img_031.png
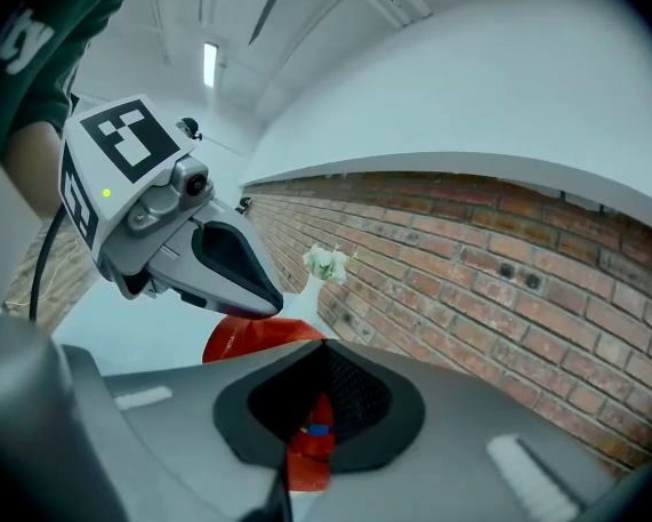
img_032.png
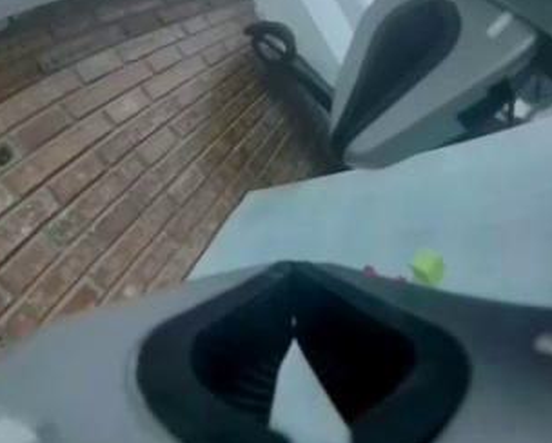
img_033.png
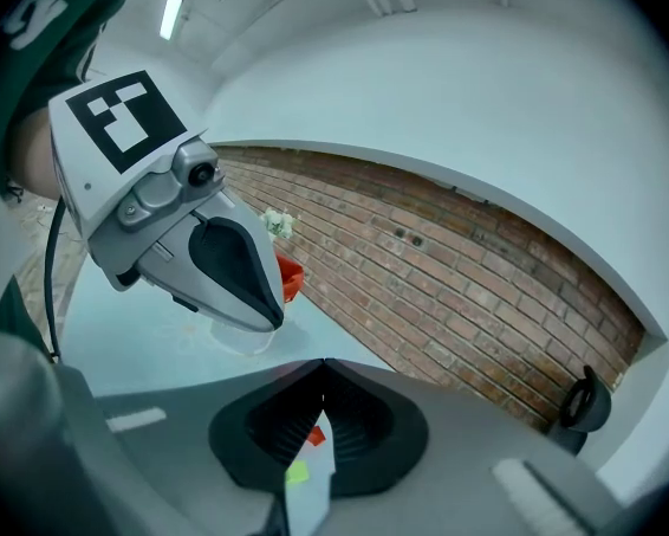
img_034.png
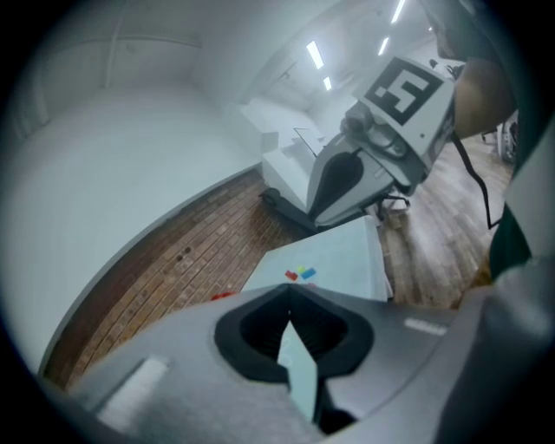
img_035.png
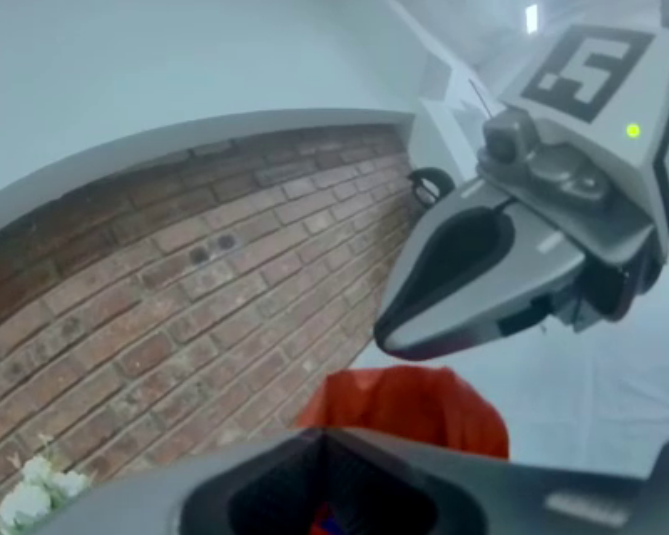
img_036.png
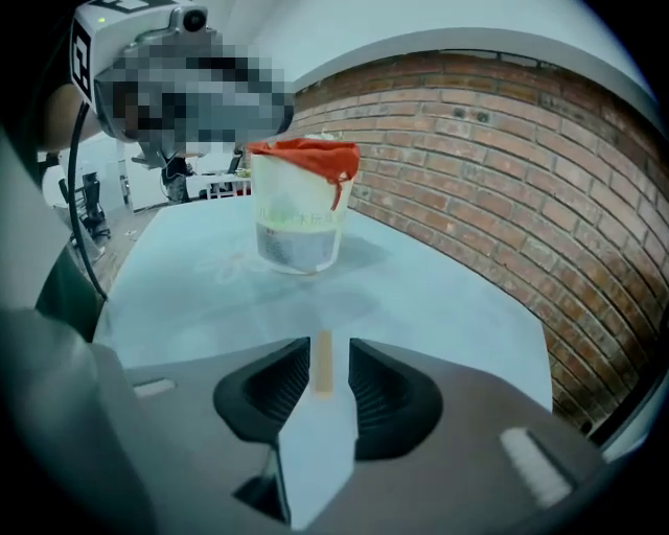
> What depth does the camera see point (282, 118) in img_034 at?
94.3 in
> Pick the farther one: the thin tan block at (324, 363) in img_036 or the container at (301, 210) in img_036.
the container
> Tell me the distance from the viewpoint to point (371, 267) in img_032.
15.9 in
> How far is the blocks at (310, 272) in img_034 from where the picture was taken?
20.6 in
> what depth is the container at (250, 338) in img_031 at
7.1 in
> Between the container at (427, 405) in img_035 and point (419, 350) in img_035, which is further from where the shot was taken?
the container at (427, 405) in img_035
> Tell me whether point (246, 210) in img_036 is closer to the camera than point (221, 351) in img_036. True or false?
false
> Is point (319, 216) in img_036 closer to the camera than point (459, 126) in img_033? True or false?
true
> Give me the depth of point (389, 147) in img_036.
19.6 in
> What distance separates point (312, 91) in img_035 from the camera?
26.5 in
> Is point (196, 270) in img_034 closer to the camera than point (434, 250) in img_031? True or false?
false
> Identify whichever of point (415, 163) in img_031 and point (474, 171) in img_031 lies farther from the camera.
point (415, 163) in img_031
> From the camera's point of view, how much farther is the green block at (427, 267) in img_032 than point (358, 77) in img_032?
7.5 in
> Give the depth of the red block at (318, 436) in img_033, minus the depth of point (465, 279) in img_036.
-4.3 in
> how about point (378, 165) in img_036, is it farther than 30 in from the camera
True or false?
false
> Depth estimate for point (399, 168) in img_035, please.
44.7 in
